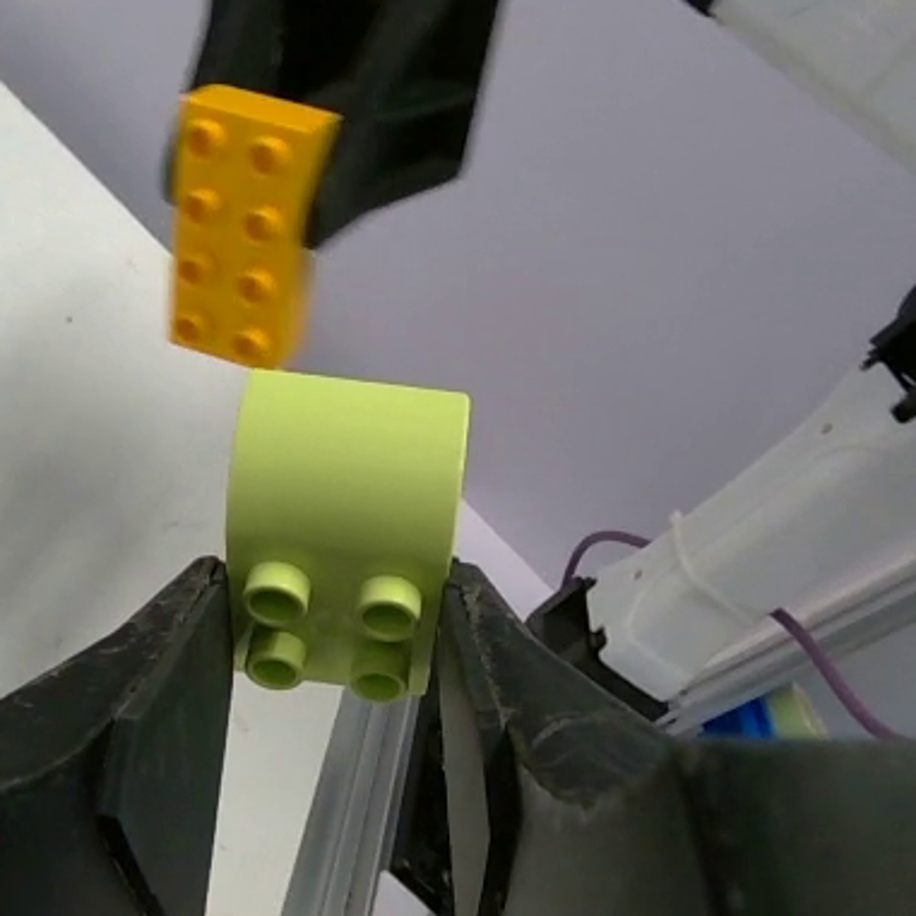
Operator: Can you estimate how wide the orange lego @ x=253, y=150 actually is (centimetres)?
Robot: 3.1 cm
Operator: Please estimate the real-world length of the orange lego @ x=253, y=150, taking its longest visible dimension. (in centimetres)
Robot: 6.4 cm
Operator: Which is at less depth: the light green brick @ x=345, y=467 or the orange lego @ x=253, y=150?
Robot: the light green brick
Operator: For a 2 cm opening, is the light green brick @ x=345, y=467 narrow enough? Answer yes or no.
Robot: no
